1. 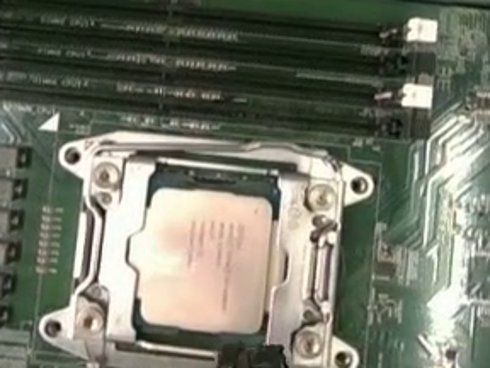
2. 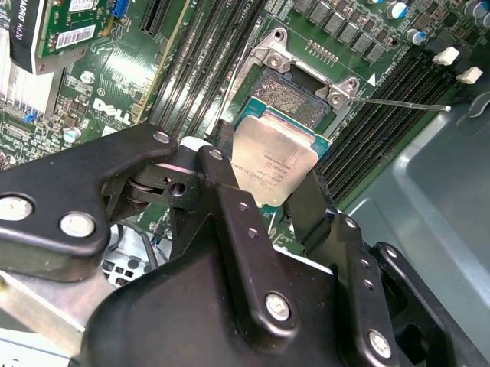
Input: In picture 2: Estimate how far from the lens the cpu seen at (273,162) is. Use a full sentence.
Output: The z-distance from the camera to the cpu seen at (273,162) is 14.7 cm.
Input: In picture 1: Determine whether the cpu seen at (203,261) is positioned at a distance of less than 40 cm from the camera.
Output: yes
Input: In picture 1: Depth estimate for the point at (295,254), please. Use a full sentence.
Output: The point at (295,254) is at a depth of 21.7 cm.
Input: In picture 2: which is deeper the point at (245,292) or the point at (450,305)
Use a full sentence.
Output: Out of the point at (245,292) and the point at (450,305), the one further from the camera is the point at (450,305).
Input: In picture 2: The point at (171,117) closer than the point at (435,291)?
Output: no
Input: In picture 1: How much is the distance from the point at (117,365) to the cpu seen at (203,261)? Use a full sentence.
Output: The vector from the point at (117,365) to the cpu seen at (203,261) has a length of 4.4 cm.
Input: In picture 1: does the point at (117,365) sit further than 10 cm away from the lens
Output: yes
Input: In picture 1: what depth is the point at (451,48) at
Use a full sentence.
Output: Measured from the camera, the point at (451,48) is 22.5 cm away.
